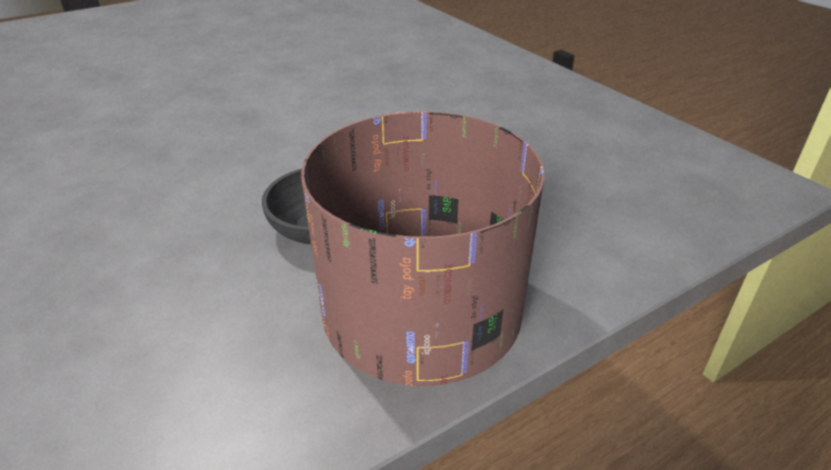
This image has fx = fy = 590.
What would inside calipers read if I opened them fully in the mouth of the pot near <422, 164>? 0.151 meters
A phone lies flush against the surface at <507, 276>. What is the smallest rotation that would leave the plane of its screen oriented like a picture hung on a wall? 0°
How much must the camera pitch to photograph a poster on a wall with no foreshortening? 38°
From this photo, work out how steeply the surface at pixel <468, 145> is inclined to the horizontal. 90°
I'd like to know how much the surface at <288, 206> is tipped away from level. 44°
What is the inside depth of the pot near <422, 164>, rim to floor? 0.119 meters
